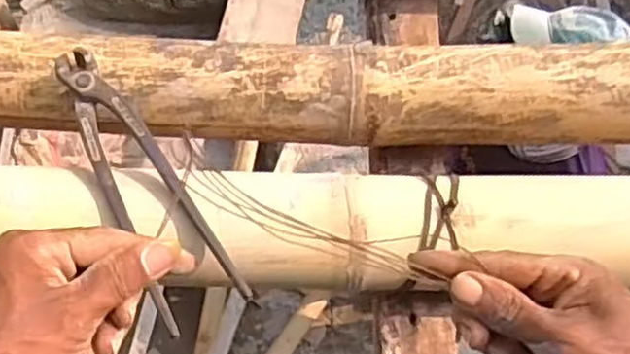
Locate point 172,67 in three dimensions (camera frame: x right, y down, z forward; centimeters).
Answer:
(-10.6, -8.1, 53.7)

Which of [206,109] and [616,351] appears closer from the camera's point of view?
[616,351]

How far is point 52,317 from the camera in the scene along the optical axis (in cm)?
31.1

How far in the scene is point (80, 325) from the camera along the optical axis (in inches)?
12.55

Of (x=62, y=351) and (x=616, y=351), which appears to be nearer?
(x=62, y=351)

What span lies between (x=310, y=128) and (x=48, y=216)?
202 millimetres

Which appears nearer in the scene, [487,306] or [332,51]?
[487,306]

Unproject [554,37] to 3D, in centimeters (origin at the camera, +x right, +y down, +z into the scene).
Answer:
(43.8, -25.5, 143.8)

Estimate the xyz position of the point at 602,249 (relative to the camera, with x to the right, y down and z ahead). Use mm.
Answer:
(192, 50, 518)

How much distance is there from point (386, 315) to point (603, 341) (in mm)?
217

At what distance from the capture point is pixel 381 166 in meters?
0.61

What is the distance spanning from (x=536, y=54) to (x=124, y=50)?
11.78 inches

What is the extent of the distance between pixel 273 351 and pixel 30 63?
220.9 cm

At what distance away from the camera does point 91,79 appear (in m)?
0.51

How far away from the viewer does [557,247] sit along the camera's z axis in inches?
20.20

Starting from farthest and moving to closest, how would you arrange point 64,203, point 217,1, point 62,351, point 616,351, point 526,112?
point 217,1
point 526,112
point 64,203
point 616,351
point 62,351

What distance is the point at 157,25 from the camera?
2839mm

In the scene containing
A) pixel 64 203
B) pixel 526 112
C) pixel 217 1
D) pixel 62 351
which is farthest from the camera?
pixel 217 1

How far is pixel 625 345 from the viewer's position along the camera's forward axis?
35.7 cm

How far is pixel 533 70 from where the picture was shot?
0.55m

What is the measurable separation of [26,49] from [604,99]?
1.379 ft

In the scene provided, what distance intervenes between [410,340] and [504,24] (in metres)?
1.04

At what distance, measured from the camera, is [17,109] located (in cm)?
53.6
